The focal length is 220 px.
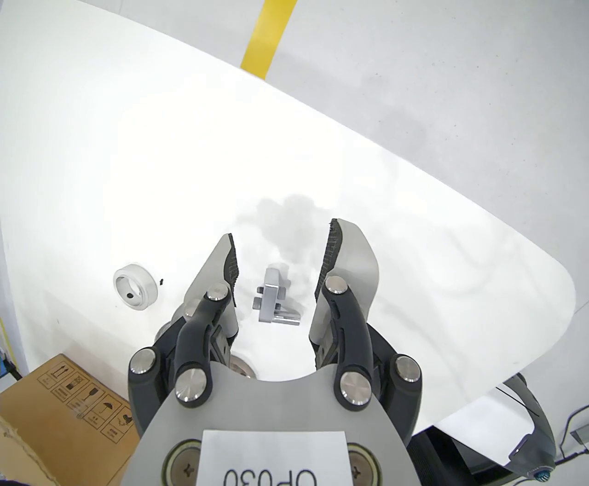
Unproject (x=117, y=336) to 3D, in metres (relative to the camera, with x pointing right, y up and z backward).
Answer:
(-0.219, -0.136, -0.284)

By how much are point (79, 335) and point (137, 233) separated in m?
0.25

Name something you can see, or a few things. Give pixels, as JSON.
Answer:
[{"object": "ring", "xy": [135, 286]}, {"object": "small metal bracket", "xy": [273, 297]}]

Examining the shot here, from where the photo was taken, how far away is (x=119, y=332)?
28.0cm

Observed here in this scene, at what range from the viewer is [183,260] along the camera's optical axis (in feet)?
0.68

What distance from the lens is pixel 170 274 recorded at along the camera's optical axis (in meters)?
0.22

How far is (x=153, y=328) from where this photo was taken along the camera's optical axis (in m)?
0.25

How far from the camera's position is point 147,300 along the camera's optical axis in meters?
0.23

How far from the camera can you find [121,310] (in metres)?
0.26

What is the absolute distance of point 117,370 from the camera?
1.033 feet

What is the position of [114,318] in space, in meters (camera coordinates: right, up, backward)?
(-0.214, -0.108, -0.273)

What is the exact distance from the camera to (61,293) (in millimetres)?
299

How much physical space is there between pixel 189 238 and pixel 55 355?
44.1 cm
